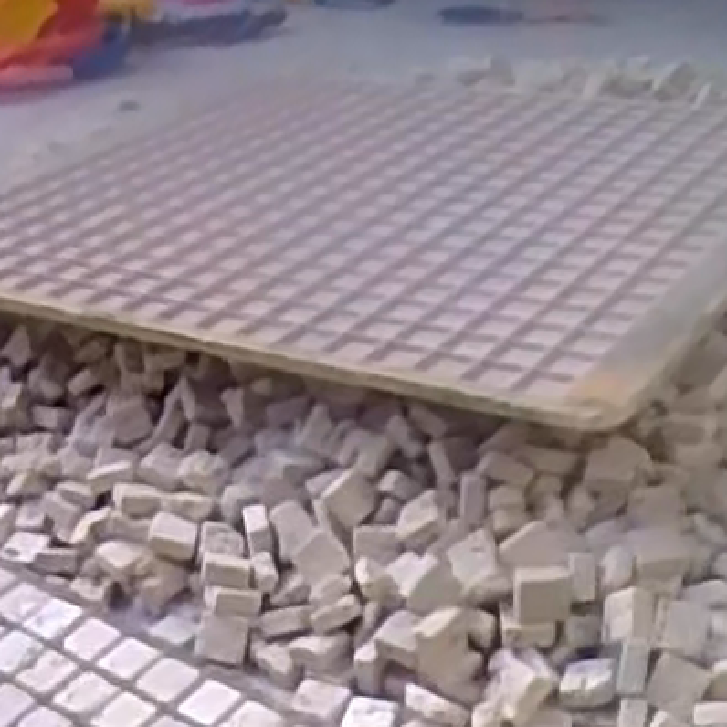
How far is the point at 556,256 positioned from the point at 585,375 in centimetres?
9.7

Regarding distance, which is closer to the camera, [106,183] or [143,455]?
[143,455]

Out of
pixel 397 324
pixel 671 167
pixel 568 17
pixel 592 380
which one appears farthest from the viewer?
pixel 568 17

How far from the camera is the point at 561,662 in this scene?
41.5 centimetres

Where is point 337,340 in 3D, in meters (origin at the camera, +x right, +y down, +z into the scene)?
(-0.009, -0.007, 0.469)

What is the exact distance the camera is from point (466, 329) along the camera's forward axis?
0.474 metres

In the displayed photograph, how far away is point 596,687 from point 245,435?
16.4cm

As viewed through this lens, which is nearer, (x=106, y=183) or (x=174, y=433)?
(x=174, y=433)

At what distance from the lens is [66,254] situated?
0.555m

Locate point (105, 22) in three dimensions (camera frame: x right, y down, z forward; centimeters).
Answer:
(-18.5, -24.3, 102.6)

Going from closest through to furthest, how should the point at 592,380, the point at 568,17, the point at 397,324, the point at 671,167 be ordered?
the point at 592,380 → the point at 397,324 → the point at 671,167 → the point at 568,17

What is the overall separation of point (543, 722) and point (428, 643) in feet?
0.132

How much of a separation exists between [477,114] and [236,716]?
0.363 metres

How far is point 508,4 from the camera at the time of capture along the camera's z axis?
1.010 m

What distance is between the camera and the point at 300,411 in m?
0.493

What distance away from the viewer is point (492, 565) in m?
0.429

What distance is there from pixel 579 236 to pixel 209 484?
173 mm

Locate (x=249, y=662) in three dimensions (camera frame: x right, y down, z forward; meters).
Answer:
(-0.037, 0.096, 0.452)

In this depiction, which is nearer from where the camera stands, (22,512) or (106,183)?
(22,512)

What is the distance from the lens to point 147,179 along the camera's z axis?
0.643m

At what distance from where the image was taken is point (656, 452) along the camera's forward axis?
0.457 metres

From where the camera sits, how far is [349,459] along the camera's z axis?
46.6 centimetres

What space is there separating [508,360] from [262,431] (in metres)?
0.097
